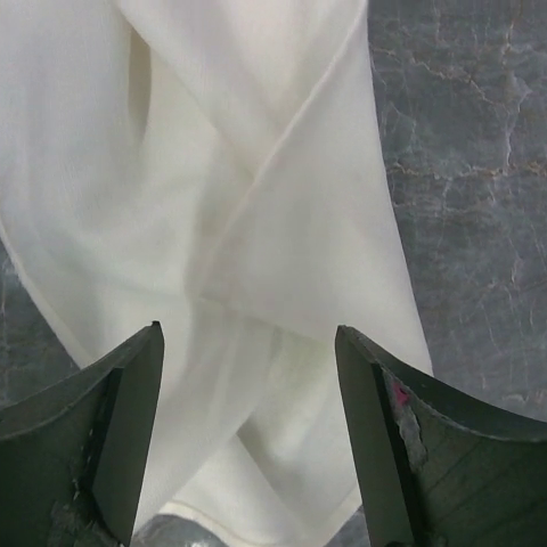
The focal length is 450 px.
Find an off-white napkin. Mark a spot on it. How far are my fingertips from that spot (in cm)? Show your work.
Where the fingertips would meet: at (248, 337), depth ≈ 14.9 cm
Off-white napkin: at (173, 154), depth ≈ 19.4 cm
Ahead = object depth - fingertip depth = 19.4 - 14.9 = 4.5 cm
Right of the fingertips ≈ -3.3 cm
Down from the fingertips ≈ -7.3 cm
Distance = √(ahead² + right² + down²) = √(4.5² + (-3.3)² + (-7.3)²) = 9.2 cm
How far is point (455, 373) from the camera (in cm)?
24.5
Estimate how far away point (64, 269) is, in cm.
19.7
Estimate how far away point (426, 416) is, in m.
0.076
